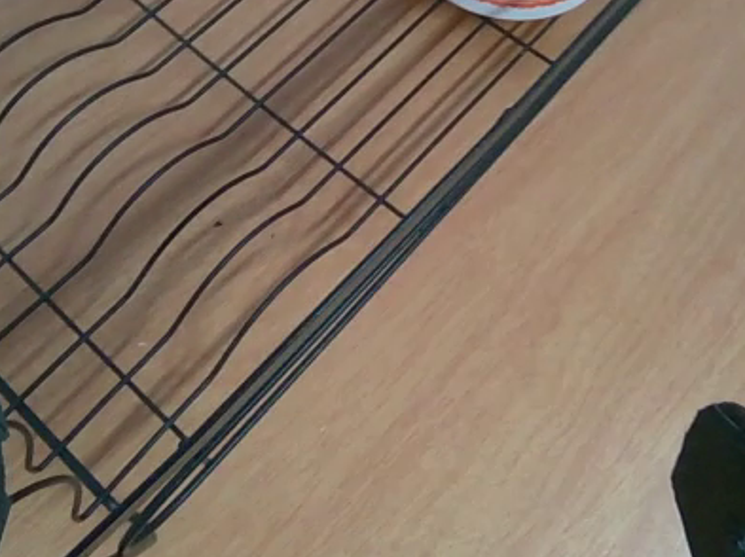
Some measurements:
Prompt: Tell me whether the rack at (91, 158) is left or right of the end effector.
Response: left

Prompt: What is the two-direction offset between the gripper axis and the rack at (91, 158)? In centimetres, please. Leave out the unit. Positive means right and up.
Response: [-12.7, -7.9]

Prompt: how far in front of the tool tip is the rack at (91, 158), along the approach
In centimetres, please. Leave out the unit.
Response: 26.4

